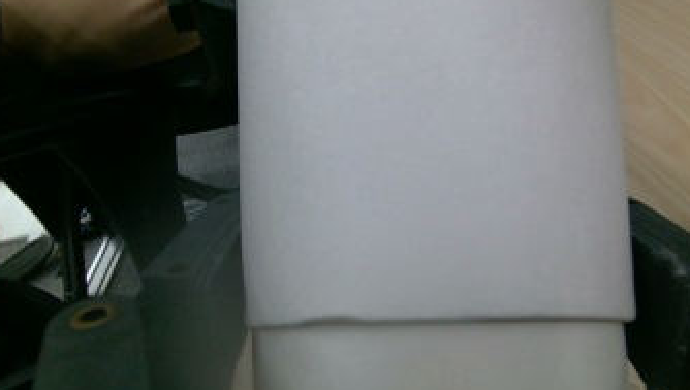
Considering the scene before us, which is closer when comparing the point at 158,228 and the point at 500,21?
the point at 500,21

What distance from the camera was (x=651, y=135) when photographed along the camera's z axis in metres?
0.248

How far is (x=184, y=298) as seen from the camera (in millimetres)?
63

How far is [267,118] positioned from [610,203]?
0.053 meters

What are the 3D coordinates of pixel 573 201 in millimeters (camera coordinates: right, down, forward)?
(32, 1, 61)

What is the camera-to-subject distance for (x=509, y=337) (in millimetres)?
59

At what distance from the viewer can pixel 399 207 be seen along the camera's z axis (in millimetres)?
60

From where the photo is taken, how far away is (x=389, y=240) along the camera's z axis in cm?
6.0

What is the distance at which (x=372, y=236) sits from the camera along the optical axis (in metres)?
0.060

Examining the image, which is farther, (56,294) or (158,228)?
(56,294)

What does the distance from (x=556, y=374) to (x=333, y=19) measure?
0.191ft

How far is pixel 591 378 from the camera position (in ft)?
0.200

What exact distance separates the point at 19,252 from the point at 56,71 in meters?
1.005

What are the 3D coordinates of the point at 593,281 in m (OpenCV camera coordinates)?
(0.035, 0.012, 0.061)

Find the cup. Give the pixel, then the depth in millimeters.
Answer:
(428,147), 60 millimeters

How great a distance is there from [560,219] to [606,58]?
0.094ft

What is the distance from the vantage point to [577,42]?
0.211ft
